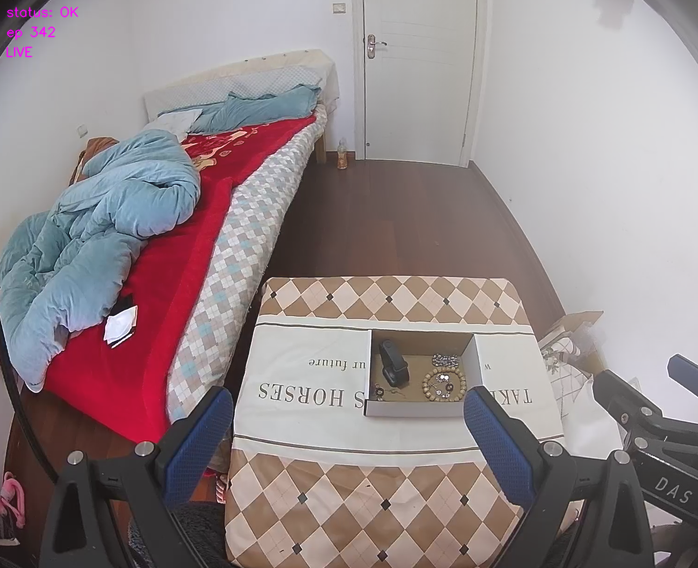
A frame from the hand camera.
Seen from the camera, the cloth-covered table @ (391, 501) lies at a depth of 0.32 m.
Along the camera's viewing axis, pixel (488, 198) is 1.80 m out.
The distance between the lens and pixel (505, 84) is 1.29 m.
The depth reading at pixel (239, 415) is 0.41 m.
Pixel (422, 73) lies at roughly 1.61 m from the camera.
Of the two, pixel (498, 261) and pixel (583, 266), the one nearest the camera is pixel (583, 266).
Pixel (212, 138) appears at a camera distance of 1.44 m.
